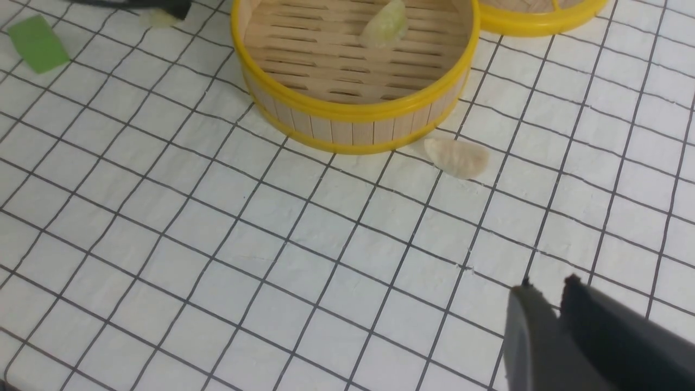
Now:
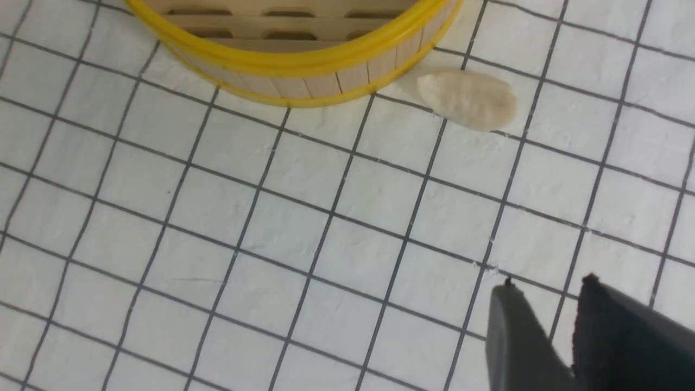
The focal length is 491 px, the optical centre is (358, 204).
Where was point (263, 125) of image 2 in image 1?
[315, 162]
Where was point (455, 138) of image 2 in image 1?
[447, 183]
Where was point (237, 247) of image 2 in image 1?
[286, 239]
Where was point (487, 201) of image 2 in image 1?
[468, 225]
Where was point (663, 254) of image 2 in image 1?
[591, 272]
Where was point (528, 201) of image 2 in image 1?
[496, 228]
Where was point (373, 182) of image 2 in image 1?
[388, 205]
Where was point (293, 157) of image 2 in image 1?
[334, 183]
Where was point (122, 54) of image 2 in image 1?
[226, 109]
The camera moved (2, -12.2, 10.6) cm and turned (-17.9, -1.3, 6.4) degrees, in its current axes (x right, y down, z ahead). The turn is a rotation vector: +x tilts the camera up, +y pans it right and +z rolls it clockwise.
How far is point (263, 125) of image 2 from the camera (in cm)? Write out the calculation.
Match in image 1: (315, 162)
Lens distortion: small
With the camera's turn undone = (315, 162) rotated by (17.9, 1.3, -6.4) degrees = (310, 3)
Parallax in y = 3 - 125 = -122 px
Pixels from centre = 3 - 204 = -201 px
Depth = (focal length * move down - pixels from centre * move ahead) / parallax = (491 * (-12.2) - (-201) * 10.6) / (-122) = (-5990.2 - (-2130.6)) / (-122) = -3859.6 / (-122) = 31.6 cm
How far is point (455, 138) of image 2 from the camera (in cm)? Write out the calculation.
Match in image 1: (447, 183)
Lens distortion: small
With the camera's turn undone = (447, 183) rotated by (17.9, 1.3, -6.4) degrees = (453, 10)
Parallax in y = 10 - 138 = -128 px
Pixels from centre = 10 - 204 = -194 px
Depth = (focal length * move down - pixels from centre * move ahead) / parallax = (491 * (-12.2) - (-194) * 10.6) / (-128) = (-5990.2 - (-2056.4)) / (-128) = -3933.8 / (-128) = 30.7 cm
